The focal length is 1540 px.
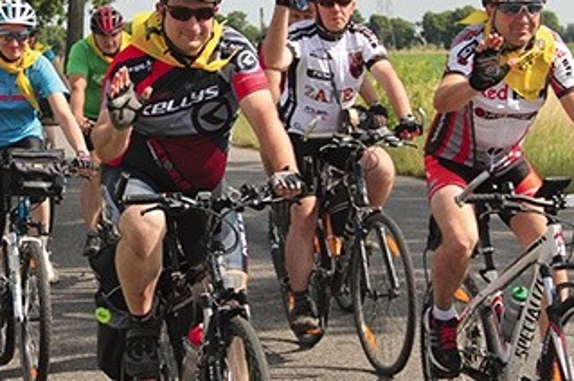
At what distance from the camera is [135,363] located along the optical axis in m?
5.71

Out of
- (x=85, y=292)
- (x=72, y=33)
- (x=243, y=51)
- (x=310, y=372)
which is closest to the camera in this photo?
(x=243, y=51)

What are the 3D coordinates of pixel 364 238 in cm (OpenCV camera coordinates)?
(41, 25, 814)

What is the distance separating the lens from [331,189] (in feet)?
28.1

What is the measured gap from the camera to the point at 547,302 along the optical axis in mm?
5597

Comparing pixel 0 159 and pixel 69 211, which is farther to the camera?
pixel 69 211

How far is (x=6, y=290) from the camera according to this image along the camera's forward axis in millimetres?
8129

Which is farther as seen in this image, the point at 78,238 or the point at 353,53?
the point at 78,238

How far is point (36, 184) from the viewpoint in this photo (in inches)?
320

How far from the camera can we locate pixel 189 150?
5.74 m

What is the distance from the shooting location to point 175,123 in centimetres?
567

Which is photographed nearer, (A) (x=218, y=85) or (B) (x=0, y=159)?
(A) (x=218, y=85)

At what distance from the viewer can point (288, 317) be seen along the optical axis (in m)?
8.56

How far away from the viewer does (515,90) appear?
6255mm

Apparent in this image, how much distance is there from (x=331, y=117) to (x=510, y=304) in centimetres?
293

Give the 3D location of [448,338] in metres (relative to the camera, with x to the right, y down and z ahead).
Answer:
(0.66, 0.61, 6.36)

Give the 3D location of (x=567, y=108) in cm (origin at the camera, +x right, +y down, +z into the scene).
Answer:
(111, -32, 617)

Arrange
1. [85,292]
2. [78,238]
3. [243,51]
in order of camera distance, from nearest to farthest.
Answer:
1. [243,51]
2. [85,292]
3. [78,238]

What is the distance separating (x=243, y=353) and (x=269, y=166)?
115 centimetres

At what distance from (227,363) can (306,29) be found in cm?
409

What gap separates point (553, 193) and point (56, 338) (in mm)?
4063

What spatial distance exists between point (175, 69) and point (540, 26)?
155cm

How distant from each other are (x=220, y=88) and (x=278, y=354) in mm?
2965
